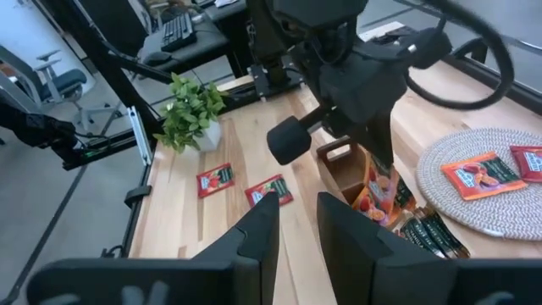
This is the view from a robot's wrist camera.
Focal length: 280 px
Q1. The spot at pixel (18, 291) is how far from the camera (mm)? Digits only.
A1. 1667

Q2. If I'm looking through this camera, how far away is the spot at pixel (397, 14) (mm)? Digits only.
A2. 2914

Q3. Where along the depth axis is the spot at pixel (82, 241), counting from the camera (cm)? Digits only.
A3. 182.0

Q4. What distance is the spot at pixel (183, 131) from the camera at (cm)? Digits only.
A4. 55.8

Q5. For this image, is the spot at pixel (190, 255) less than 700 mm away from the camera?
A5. Yes.

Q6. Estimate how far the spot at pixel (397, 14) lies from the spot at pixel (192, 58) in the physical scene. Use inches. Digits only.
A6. 108.5

